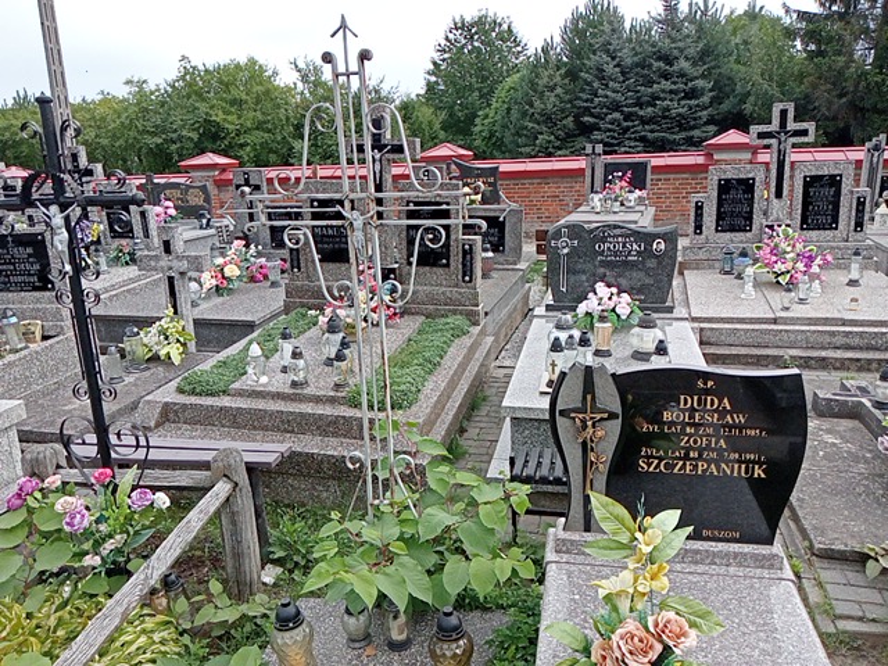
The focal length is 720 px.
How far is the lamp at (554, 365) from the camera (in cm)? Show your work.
Endpoints: (560, 336), (548, 388)
Physical size ≈ 26.4 cm
Size in the image = √((560 − 548)² + (388 − 336)²) = 53 px
Distance from the camera = focal length × physical size ÷ size in the image = 720 × 26.4 ÷ 53 = 358.6 cm
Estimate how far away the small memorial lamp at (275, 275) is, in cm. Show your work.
Endpoints: (274, 260), (276, 287)
Physical size ≈ 25.9 cm
Size in the image = √((276 − 274)² + (287 − 260)²) = 27 px
Distance from the camera = focal length × physical size ÷ size in the image = 720 × 25.9 ÷ 27 = 690.7 cm
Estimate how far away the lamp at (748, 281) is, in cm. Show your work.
Endpoints: (748, 265), (747, 299)
Physical size ≈ 29.3 cm
Size in the image = √((748 − 747)² + (299 − 265)²) = 34 px
Distance from the camera = focal length × physical size ÷ size in the image = 720 × 29.3 ÷ 34 = 620.5 cm
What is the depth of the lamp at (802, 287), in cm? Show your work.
Endpoints: (803, 275), (803, 304)
Physical size ≈ 22.5 cm
Size in the image = 304 − 275 = 29 px
Distance from the camera = focal length × physical size ÷ size in the image = 720 × 22.5 ÷ 29 = 558.6 cm
